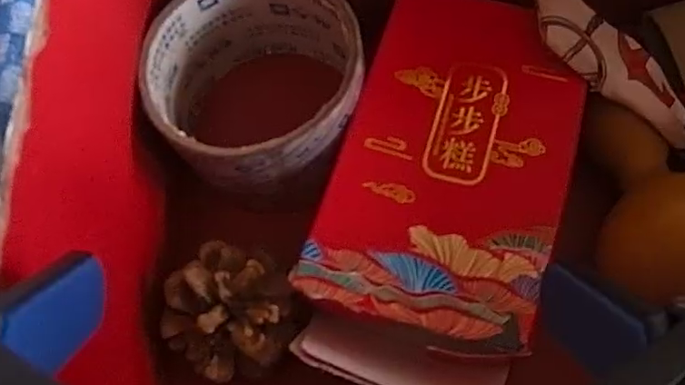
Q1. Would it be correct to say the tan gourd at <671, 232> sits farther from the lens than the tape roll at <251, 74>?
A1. No

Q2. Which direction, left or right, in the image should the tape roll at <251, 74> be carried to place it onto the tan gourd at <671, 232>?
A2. Right

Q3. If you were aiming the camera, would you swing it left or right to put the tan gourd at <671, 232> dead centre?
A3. Right

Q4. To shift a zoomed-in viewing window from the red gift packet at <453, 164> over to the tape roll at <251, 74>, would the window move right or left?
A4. Left

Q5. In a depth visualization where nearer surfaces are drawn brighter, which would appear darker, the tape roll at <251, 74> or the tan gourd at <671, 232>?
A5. The tape roll

